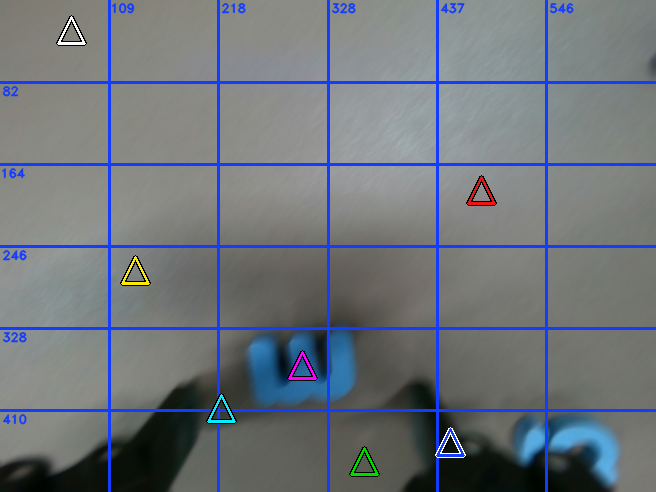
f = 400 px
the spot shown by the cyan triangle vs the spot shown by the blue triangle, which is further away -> spot shown by the cyan triangle
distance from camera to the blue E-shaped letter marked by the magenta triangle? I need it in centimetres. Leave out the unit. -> 13.5
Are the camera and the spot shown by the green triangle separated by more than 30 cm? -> no
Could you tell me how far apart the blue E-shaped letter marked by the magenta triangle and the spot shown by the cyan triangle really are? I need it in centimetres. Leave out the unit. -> 4.0
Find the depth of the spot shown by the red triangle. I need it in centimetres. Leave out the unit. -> 13.5
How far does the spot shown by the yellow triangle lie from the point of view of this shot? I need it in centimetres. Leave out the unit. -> 14.3
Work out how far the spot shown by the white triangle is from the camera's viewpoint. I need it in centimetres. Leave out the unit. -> 13.3
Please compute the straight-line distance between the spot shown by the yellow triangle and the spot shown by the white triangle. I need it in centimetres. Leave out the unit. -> 8.4
